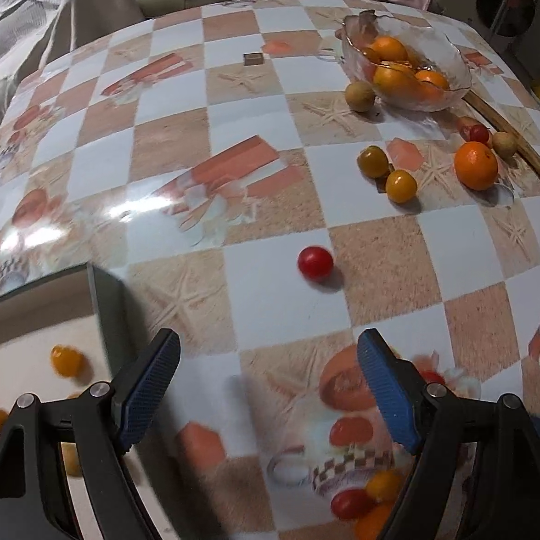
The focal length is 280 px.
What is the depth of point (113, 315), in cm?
14.2
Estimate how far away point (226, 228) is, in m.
0.174
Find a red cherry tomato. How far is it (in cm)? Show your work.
Location: (315, 263)
Endpoints: (305, 248), (325, 277)
Apparent size = √((325 - 305)² + (277 - 248)²) = 35 px
Actual size ≈ 2.0 cm
Distance = focal length · actual size / apparent size = 280 · 2.0 / 35 = 16.0 cm
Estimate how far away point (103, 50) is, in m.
0.256
